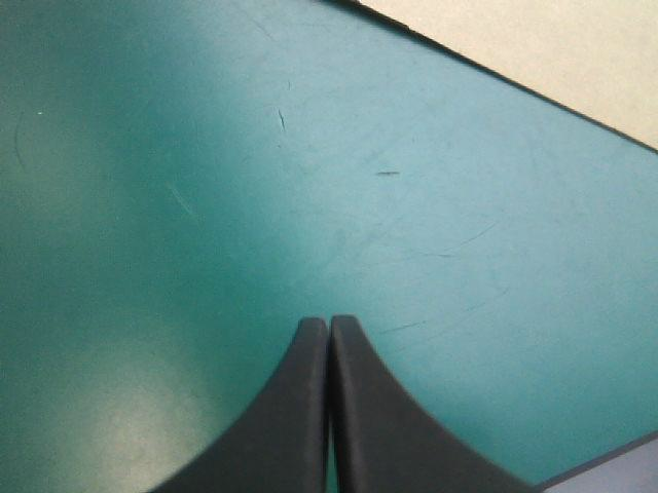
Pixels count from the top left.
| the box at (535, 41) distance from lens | 0.225 m |
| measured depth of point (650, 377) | 0.194 m |
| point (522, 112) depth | 0.219 m |
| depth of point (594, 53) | 0.222 m |
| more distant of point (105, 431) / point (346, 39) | point (346, 39) |
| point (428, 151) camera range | 0.217 m |
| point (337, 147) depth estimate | 0.219 m |
